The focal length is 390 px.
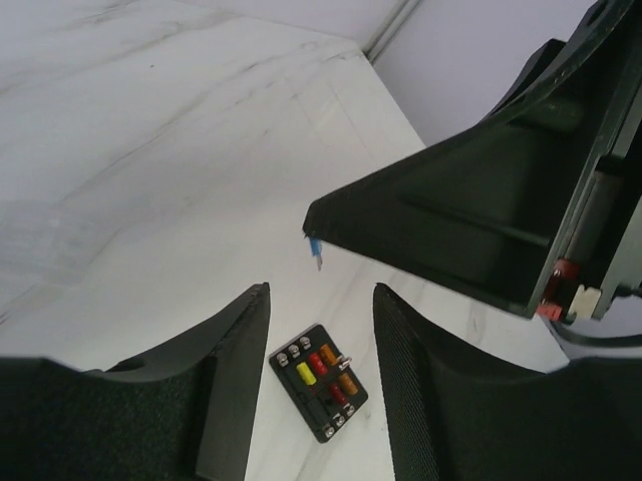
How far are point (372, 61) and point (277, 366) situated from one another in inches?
28.62

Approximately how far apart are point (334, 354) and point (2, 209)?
30.1 centimetres

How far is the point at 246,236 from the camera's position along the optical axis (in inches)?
15.91

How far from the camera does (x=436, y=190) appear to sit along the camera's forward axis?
0.440ft

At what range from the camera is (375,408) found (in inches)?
15.15

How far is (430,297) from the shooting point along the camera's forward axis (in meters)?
0.516

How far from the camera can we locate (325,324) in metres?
0.403

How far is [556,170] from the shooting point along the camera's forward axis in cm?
12.2

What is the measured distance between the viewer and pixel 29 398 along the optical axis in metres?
0.043

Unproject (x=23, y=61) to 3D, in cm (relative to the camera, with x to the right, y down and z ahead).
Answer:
(-27.7, -16.8, 36.2)

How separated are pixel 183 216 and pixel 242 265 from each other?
0.073m

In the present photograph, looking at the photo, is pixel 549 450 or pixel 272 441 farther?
pixel 272 441

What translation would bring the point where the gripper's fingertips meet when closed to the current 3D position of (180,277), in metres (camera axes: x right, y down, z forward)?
(-0.117, 0.013, 0.194)

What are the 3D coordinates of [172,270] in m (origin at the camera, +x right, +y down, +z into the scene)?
(-0.130, 0.025, 0.343)

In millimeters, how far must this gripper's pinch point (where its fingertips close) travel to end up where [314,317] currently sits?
258

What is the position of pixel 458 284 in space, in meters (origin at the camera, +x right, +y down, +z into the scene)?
(0.047, 0.014, 0.132)

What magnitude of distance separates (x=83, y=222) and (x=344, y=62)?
1.858ft

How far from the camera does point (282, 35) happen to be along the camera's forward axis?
647mm

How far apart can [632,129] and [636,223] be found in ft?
0.090

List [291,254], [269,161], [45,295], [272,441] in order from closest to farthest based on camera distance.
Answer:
1. [45,295]
2. [272,441]
3. [291,254]
4. [269,161]

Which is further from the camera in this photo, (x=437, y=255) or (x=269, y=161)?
(x=269, y=161)

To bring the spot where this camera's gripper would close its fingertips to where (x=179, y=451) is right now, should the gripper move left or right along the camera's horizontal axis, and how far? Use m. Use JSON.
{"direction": "left", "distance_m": 0.020}

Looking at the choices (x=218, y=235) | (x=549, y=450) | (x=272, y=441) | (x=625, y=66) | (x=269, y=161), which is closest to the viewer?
(x=549, y=450)

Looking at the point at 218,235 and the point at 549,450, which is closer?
the point at 549,450

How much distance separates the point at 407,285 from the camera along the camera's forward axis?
0.503 meters

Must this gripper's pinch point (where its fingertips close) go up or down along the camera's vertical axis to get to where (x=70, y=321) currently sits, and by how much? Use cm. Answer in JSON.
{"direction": "down", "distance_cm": 3.9}

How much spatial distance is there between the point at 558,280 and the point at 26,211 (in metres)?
0.353
